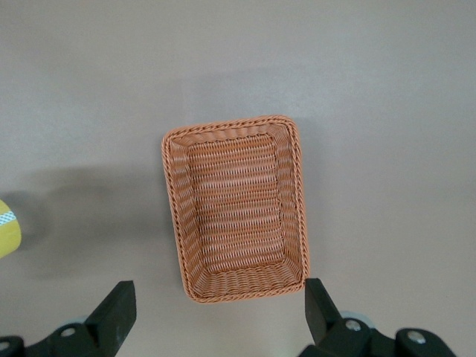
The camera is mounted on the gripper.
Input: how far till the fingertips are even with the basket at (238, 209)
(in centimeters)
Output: 41.6
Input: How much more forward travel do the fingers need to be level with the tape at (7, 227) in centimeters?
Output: 27.3
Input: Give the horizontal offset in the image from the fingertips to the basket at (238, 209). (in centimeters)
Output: right by 1.2
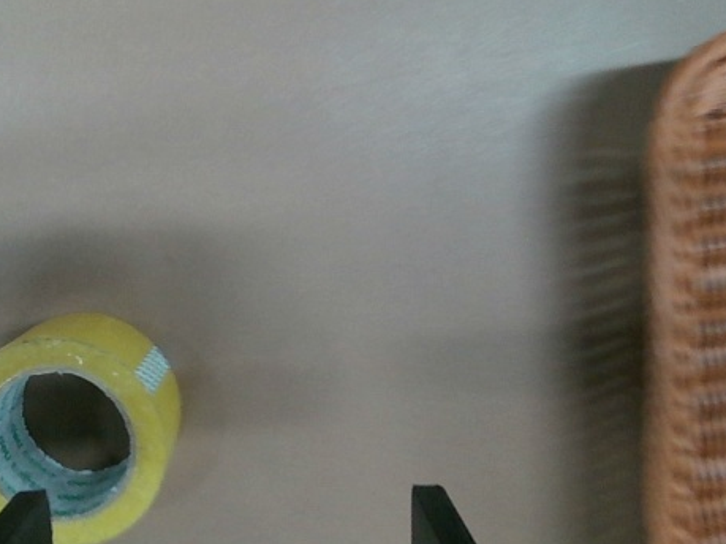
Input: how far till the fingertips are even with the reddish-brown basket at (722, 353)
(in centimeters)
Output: 13.8
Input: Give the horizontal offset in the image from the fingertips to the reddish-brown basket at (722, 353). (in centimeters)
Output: right by 23.6
